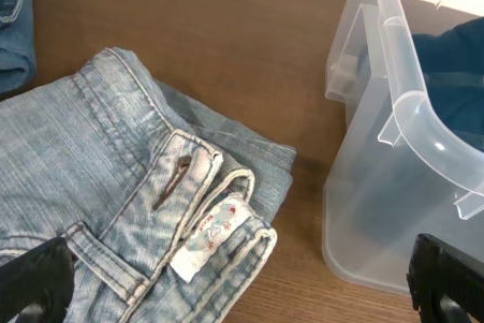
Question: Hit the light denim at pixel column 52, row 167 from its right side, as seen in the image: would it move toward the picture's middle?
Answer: no

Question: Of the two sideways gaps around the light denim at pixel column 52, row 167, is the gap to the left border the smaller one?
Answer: yes

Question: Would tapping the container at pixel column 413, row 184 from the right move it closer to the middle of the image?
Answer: yes

